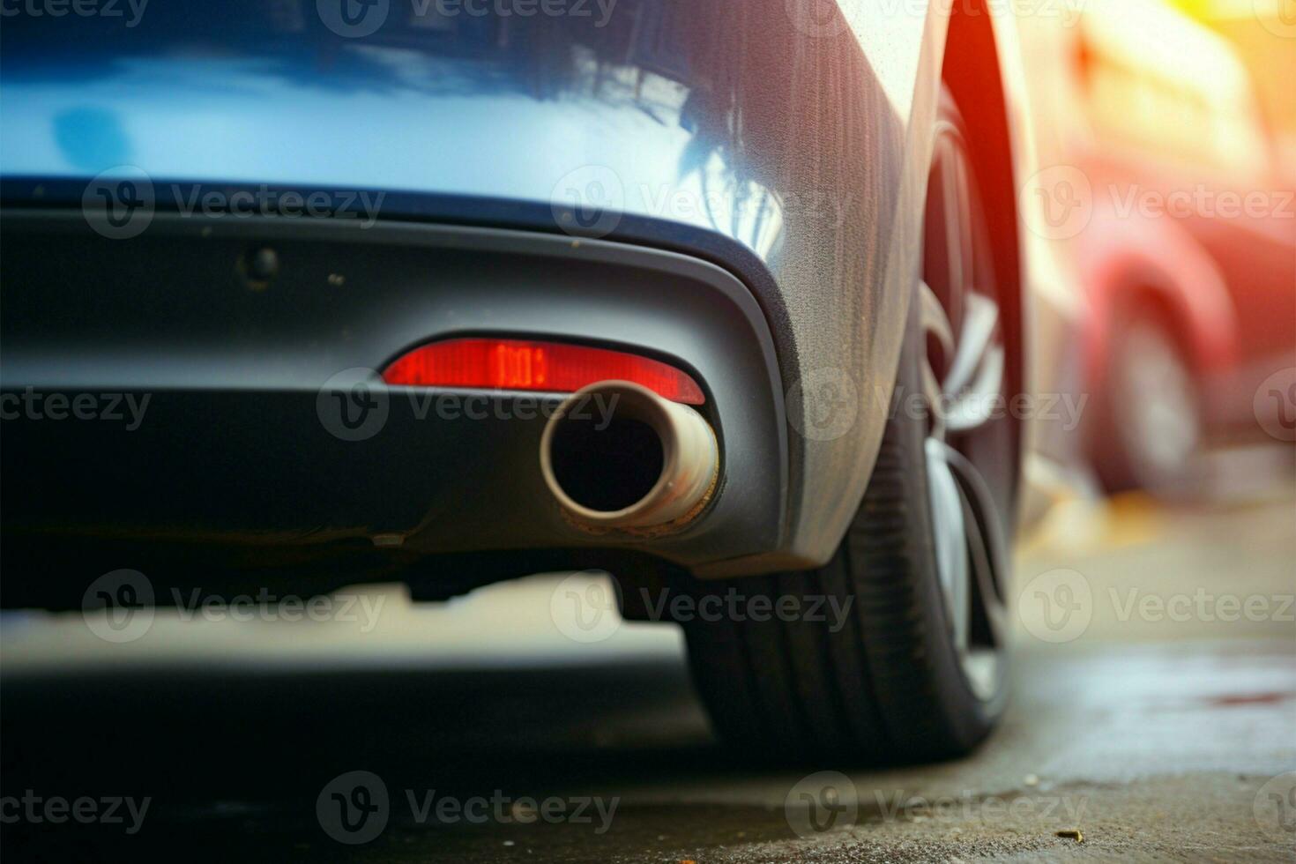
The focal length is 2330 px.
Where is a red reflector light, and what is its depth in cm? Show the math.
Position in the image: (532, 368)
Endpoints: (393, 363), (702, 389)
Apparent size = √((702 − 393)² + (389 − 363)²) = 310 px
Physical size ≈ 21.0 cm
Distance = focal length × physical size ÷ apparent size = 2330 × 21.0 ÷ 310 = 157.8 cm
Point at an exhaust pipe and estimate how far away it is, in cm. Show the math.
Position in the image: (629, 458)
Endpoints: (540, 441), (718, 477)
Apparent size = √((718 − 540)² + (477 − 441)²) = 182 px
Physical size ≈ 12.2 cm
Distance = focal length × physical size ÷ apparent size = 2330 × 12.2 ÷ 182 = 156.2 cm
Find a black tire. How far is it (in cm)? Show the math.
Position in the image: (879, 632)
Endpoints: (807, 756), (957, 115)
Apparent size = √((957 − 807)² + (756 − 115)²) = 658 px
Physical size ≈ 54.4 cm
Distance = focal length × physical size ÷ apparent size = 2330 × 54.4 ÷ 658 = 192.6 cm
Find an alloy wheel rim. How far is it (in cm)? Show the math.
Position in the image: (965, 414)
Endpoints: (946, 123), (981, 698)
Apparent size = √((981 − 946)² + (698 − 123)²) = 576 px
Physical size ≈ 52.9 cm
Distance = focal length × physical size ÷ apparent size = 2330 × 52.9 ÷ 576 = 214.0 cm
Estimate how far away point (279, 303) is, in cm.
154.7
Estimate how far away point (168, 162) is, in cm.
152.7
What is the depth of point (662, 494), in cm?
153.9
